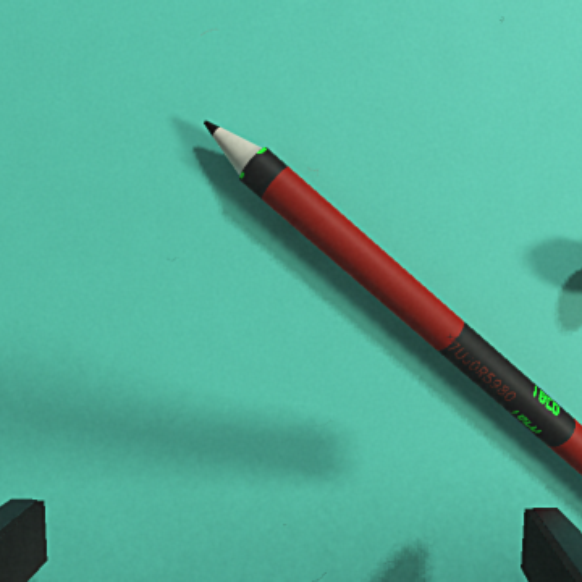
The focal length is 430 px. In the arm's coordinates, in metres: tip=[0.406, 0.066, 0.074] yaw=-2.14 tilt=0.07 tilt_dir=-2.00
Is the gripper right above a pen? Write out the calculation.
Pen: pixel (448, 333)
Going straight down, the gripper lands at: (291, 477)
Offset right in the picture ≈ 0.034 m
Offset up in the picture ≈ 0.036 m
Picture right, in the arm's axes = (cos(yaw), sin(yaw)) = (cos(-2.14), sin(-2.14)) = (-0.539, -0.842)
Picture up, in the arm's axes = (-sin(yaw), cos(yaw)) = (0.842, -0.539)
Move = offset right × picture right + offset up × picture up = 0.034 × (-0.539, -0.842) + 0.036 × (0.842, -0.539) = (0.012, -0.048) m
Goal = tip + move = (0.406, 0.066) + (0.012, -0.048) = (0.418, 0.018) m
Distance to move = √(0.012² + (-0.048)²) = 0.049 m
Lined up (within 0.02 m)? 0.049 ≥ 0.02, so no
